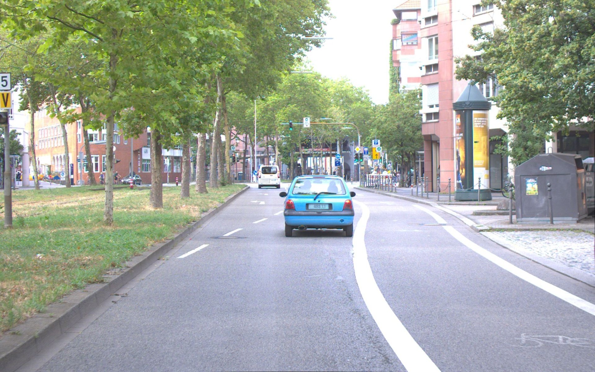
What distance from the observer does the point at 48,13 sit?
66.1ft

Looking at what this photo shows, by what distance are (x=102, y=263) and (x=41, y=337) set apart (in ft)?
19.6

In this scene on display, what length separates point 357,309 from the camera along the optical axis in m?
11.5

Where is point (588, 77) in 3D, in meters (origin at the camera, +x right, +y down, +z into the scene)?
(6.81, -2.43, 24.71)

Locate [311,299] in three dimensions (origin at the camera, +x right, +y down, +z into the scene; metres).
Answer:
(0.19, 1.37, 12.44)

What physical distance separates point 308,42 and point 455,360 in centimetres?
4965

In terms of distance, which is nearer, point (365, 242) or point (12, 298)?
point (12, 298)

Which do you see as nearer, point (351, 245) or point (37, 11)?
point (351, 245)

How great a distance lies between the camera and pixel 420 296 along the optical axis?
12.9 meters

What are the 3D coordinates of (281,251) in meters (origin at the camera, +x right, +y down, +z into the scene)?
(-0.27, 1.29, 19.95)

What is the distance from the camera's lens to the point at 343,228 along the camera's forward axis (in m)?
23.8

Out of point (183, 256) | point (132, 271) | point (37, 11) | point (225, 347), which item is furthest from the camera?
point (37, 11)

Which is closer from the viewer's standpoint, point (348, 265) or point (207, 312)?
point (207, 312)

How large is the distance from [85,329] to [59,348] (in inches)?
43.9

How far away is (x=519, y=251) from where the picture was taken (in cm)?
2030

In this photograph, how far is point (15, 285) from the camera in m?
11.4

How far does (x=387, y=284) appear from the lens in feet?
46.8

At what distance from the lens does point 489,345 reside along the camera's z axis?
30.7 feet

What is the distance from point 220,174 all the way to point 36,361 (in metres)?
58.2

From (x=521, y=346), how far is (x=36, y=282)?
5490 millimetres

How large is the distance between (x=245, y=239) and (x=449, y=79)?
3832 cm

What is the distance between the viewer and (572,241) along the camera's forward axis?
22057 mm

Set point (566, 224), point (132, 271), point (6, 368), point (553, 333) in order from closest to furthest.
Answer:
point (6, 368) → point (553, 333) → point (132, 271) → point (566, 224)
